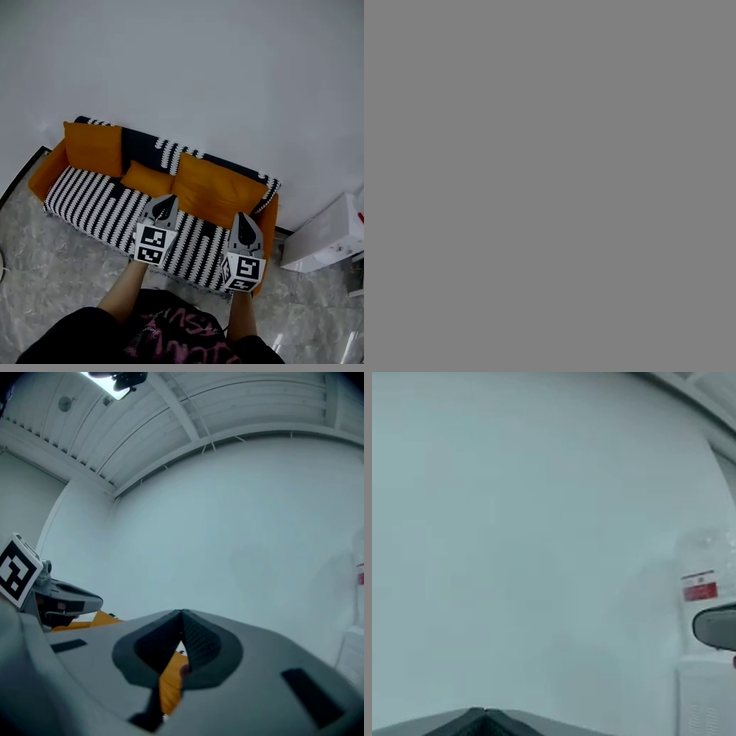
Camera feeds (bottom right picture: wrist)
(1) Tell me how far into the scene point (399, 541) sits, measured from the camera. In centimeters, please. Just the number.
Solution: 55.9
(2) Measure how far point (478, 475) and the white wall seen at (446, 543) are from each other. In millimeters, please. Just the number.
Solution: 271
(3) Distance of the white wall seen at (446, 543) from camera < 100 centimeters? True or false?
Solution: true
